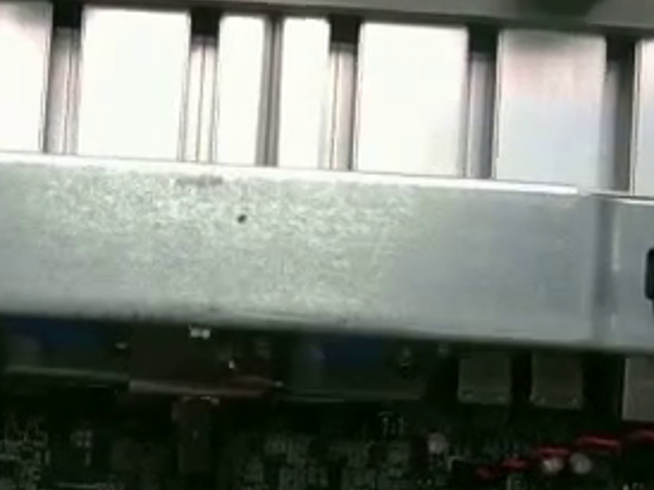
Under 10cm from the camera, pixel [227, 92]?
No
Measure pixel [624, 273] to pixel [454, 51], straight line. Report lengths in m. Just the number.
0.193
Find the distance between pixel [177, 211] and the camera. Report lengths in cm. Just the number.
9.6
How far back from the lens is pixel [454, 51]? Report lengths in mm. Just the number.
286
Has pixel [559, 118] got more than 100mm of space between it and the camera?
Yes
